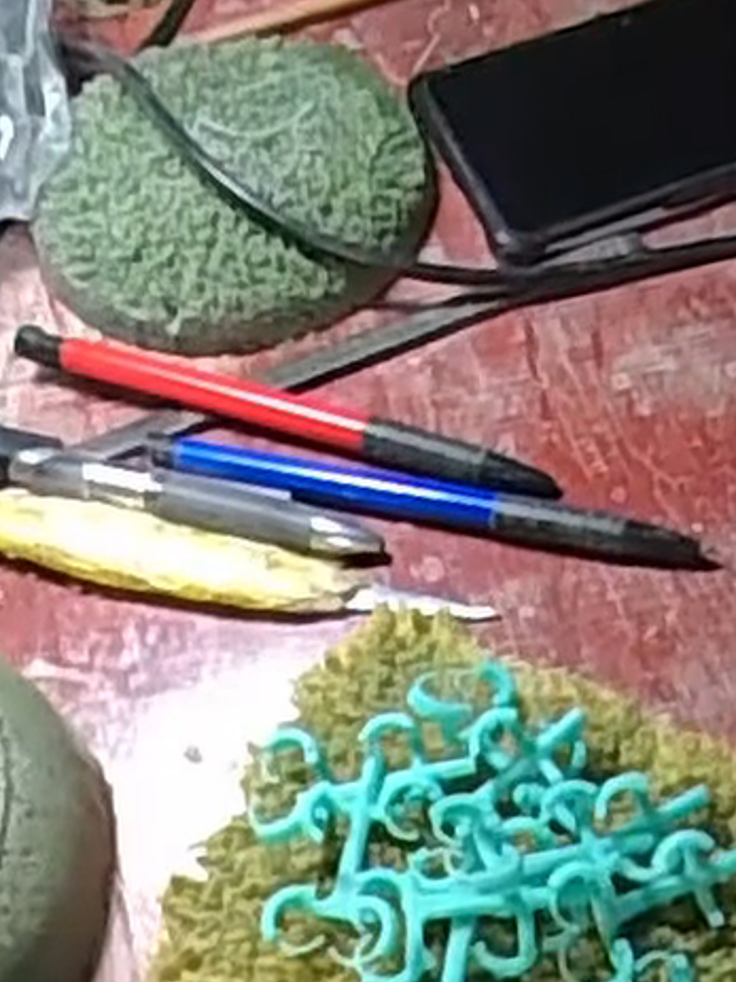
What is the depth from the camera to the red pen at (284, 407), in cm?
38.7
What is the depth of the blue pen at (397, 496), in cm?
37.3
